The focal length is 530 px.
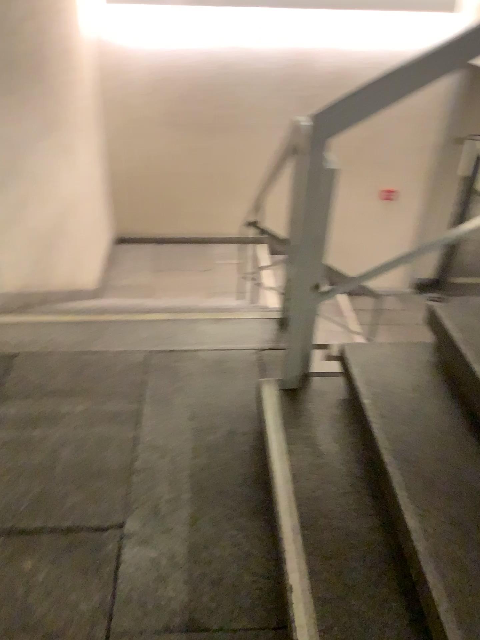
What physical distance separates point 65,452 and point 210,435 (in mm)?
510

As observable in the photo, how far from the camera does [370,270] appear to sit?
5.50 feet

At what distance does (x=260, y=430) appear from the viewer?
74.3 inches

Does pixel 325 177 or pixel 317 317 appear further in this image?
pixel 317 317

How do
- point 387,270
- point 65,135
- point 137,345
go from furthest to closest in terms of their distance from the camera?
1. point 65,135
2. point 137,345
3. point 387,270

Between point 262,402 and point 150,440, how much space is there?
435 mm

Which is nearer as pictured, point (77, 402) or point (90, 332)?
point (77, 402)

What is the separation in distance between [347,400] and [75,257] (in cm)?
278

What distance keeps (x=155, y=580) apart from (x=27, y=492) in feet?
1.74

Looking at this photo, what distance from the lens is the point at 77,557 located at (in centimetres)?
152

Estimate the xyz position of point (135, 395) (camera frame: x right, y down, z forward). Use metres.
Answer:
(-0.41, 0.33, 2.10)

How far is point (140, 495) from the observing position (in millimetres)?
1697

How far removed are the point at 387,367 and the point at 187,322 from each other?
1.07m

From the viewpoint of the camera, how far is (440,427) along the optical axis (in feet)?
5.08

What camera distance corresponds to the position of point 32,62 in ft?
10.4

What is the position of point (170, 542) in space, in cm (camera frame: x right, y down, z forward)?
(-20, 68, 156)

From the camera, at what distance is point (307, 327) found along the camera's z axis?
73.4 inches

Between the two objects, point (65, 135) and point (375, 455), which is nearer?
point (375, 455)

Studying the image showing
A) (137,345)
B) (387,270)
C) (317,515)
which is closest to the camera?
(317,515)

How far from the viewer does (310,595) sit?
1.28m

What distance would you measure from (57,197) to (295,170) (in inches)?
105

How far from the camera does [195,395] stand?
210cm

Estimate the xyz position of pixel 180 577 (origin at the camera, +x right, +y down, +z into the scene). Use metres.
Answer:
(-0.16, 0.74, 1.47)
